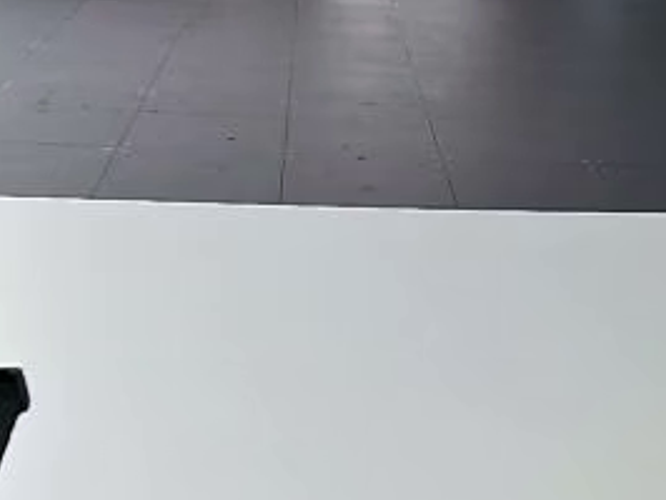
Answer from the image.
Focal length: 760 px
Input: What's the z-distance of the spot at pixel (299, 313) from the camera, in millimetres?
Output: 367 mm.
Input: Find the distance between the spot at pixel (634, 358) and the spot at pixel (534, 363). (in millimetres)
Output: 48 mm.
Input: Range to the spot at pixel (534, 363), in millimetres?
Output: 337 mm.
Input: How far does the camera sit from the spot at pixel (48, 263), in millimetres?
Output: 397 mm.
